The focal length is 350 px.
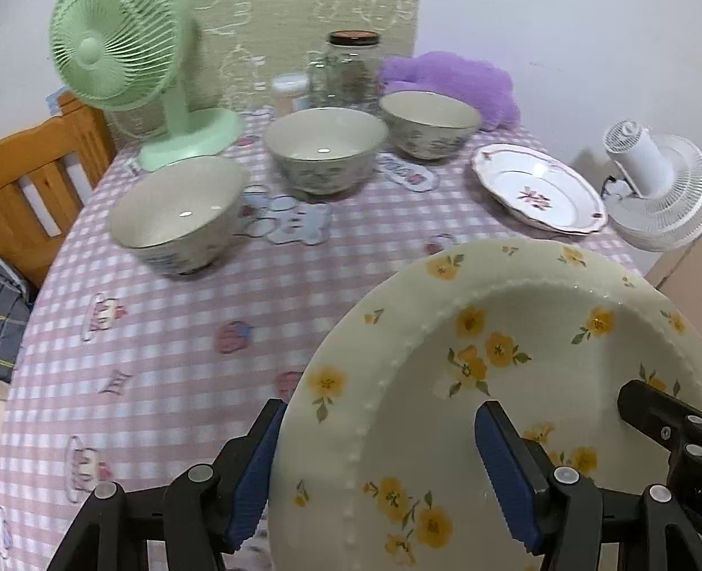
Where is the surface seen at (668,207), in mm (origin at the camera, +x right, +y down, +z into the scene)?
(599, -170, 448)

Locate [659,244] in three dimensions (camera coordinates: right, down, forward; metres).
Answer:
(0.595, -0.098, 0.478)

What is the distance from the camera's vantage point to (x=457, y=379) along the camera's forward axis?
0.121 meters

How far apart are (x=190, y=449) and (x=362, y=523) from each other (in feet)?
0.557

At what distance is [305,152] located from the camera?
0.362 m

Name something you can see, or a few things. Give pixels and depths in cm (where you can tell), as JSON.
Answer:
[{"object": "green fan", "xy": [113, 54]}, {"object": "glass jar", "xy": [351, 71]}, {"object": "red flower", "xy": [538, 195], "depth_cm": 37.6}, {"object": "wooden chair", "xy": [0, 190]}, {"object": "purple plush", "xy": [447, 82], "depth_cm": 44.9}, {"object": "pink checked table", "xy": [164, 349], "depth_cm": 24.9}]

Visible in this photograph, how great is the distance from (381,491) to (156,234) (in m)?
0.293

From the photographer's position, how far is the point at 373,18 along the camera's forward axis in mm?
435

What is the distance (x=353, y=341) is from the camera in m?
0.108

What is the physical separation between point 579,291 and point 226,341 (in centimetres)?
23.5

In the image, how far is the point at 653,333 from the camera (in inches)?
4.27

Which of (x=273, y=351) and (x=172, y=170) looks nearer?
(x=273, y=351)

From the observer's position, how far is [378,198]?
364 mm

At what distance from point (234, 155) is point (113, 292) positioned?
242 millimetres

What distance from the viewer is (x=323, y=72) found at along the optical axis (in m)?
0.422

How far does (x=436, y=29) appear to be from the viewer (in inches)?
17.69

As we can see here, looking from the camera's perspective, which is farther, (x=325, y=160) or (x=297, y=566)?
(x=325, y=160)
